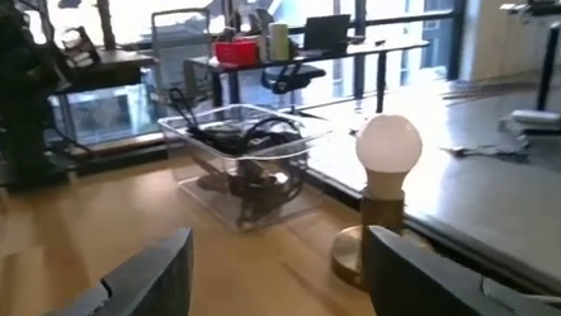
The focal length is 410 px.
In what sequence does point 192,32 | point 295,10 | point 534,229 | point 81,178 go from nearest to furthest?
1. point 81,178
2. point 534,229
3. point 192,32
4. point 295,10

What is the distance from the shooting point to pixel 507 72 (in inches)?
184.67

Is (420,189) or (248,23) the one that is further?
(248,23)

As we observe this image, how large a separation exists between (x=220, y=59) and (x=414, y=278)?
104.17 inches

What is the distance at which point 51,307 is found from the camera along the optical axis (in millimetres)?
360

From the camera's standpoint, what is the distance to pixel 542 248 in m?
1.966

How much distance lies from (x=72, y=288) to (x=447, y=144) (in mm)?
3362

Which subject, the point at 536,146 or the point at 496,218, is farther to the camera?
the point at 536,146

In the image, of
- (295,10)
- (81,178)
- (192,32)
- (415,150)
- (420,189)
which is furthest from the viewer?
(295,10)

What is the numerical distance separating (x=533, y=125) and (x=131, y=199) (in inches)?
143.92

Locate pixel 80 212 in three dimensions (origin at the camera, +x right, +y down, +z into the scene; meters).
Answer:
(-0.278, 0.076, 0.545)

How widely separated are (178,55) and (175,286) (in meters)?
3.484

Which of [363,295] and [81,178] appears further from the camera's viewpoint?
[81,178]

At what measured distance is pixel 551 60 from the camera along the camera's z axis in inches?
141.18

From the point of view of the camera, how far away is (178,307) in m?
0.085

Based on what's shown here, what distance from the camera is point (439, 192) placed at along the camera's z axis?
8.439 ft

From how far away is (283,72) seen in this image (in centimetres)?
337.9

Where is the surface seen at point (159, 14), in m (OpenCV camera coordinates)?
(-0.970, -1.142, 3.235)

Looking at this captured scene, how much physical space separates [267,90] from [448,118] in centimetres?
180.0

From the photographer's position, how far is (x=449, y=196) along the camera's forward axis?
2.529 meters

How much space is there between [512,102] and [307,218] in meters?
4.513

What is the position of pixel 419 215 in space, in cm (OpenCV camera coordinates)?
(15.7, 6.6, 48.2)

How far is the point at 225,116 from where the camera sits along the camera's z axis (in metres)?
0.679
